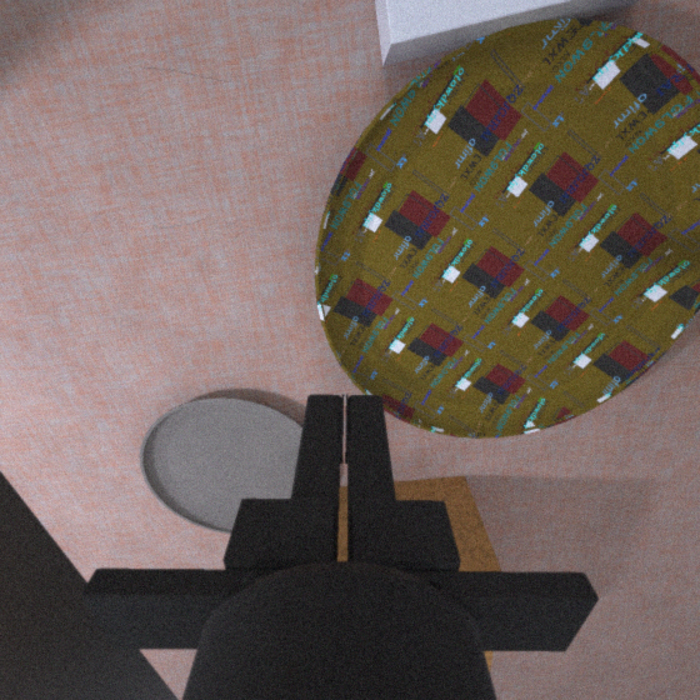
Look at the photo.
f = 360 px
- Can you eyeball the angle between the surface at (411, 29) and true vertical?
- Approximately 89 deg.
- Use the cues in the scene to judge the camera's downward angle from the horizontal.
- Approximately 63 deg.
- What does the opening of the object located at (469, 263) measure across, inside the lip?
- Approximately 9 inches.
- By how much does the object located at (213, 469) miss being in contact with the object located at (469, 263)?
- Approximately 2 inches.
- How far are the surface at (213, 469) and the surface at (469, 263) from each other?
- Approximately 10 inches.
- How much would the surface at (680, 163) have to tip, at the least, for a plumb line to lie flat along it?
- Approximately 66 deg.
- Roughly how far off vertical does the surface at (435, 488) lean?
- Approximately 0 deg.
